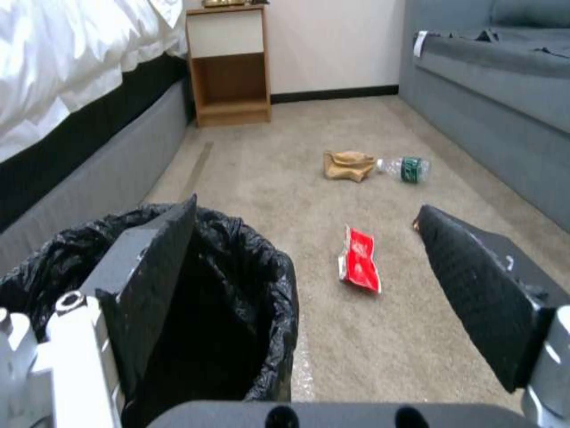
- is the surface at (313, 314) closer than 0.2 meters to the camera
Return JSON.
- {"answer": false}
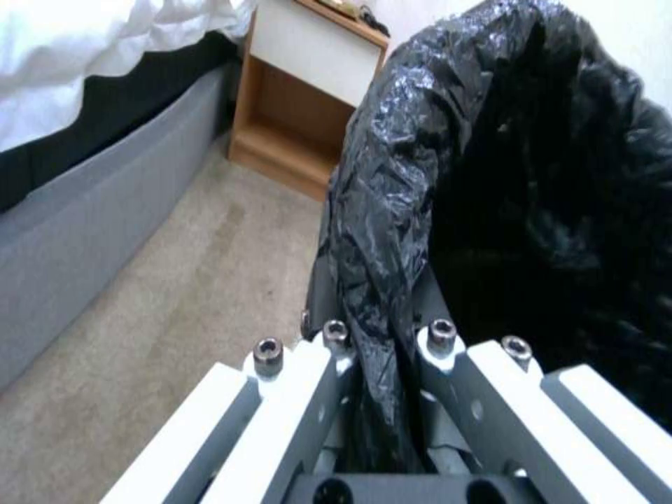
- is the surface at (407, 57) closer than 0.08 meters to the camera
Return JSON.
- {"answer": false}
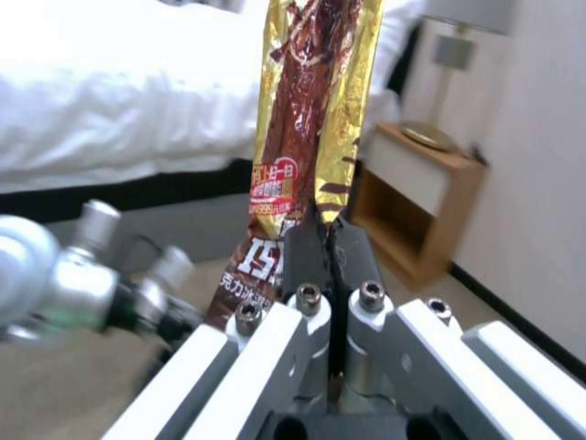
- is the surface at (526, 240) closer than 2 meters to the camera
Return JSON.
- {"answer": true}
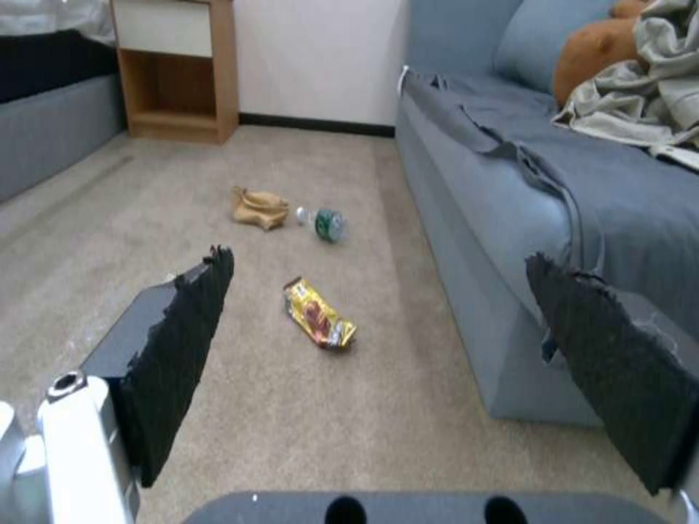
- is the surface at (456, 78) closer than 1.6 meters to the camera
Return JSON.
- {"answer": true}
